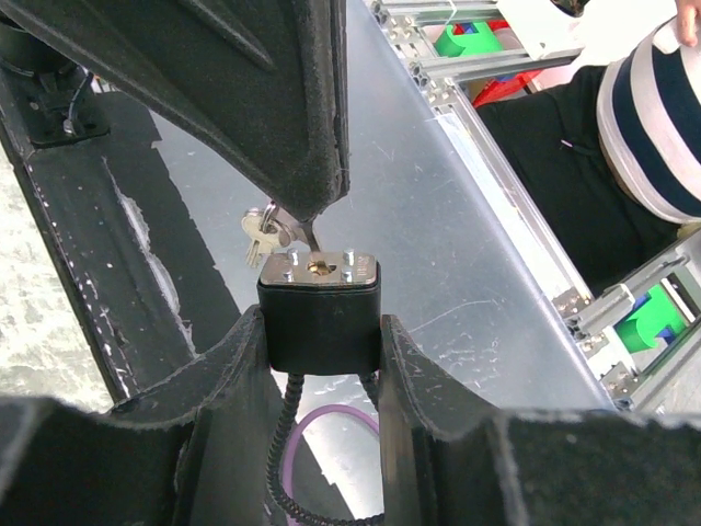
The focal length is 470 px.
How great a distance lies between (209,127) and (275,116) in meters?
0.015

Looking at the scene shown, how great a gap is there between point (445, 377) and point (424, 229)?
504 millimetres

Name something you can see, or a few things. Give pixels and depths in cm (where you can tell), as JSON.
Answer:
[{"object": "small black lock", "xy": [320, 319], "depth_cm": 12.7}, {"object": "key", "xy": [311, 235]}]

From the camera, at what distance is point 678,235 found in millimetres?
833

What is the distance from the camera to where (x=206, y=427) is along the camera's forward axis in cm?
6.1

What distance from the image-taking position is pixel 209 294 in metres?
0.444

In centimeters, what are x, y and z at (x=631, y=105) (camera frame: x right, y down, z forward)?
(46.5, -26.0, 77.7)

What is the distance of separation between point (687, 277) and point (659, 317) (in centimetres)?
8.5

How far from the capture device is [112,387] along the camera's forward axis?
0.385 m

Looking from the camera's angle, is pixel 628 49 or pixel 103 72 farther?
pixel 628 49

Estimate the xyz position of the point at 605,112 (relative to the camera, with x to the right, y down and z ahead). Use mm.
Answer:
(447, -265, 825)

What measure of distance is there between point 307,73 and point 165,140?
0.444 meters

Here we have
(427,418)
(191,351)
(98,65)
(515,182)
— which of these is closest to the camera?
(427,418)

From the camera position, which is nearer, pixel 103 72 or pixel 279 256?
pixel 103 72

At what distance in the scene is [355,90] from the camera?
633 mm

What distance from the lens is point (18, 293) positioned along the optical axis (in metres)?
0.384

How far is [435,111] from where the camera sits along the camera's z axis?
0.688 metres

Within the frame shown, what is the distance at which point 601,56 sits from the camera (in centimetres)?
94.2
